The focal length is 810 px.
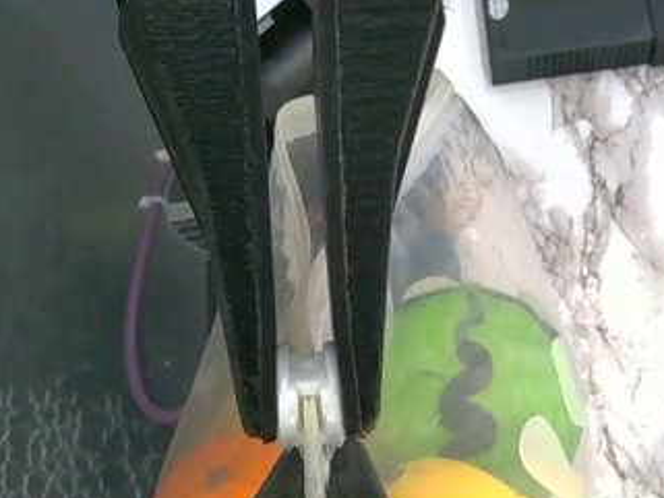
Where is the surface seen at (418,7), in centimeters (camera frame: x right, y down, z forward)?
(1.0, -2.7, 9.5)

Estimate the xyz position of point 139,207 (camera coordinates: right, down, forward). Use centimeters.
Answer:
(-12.8, -2.6, 55.4)

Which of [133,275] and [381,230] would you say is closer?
[381,230]

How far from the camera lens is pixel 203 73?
96 millimetres

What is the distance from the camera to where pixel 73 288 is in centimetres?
53.9

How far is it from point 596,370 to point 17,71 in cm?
46.8

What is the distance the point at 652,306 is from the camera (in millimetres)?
457

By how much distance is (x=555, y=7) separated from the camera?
52.9 cm

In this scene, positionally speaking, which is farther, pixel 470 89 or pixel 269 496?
pixel 470 89

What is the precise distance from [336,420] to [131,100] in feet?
1.690

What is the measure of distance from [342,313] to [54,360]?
45.2cm

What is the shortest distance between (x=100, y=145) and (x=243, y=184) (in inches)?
20.06

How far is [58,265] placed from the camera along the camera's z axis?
54.9cm

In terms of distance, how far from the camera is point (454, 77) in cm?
55.2

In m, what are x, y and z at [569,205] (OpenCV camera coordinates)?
(0.145, -0.026, 0.495)

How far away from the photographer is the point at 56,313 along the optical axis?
1.749 ft

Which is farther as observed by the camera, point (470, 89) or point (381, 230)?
point (470, 89)

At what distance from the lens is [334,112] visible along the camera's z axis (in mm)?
99

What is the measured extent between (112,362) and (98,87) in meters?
0.212

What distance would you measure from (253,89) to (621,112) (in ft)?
1.525

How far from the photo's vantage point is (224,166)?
100mm
